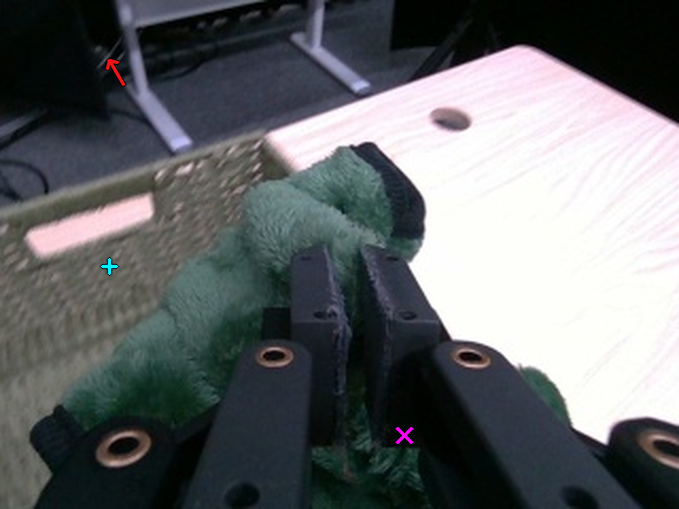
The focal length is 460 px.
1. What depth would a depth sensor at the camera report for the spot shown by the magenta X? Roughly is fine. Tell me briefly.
Looks like 8 centimeters.
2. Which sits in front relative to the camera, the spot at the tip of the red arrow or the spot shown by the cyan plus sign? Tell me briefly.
Going with the spot shown by the cyan plus sign.
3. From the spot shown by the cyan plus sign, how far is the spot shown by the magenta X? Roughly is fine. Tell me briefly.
Roughly 30 centimeters.
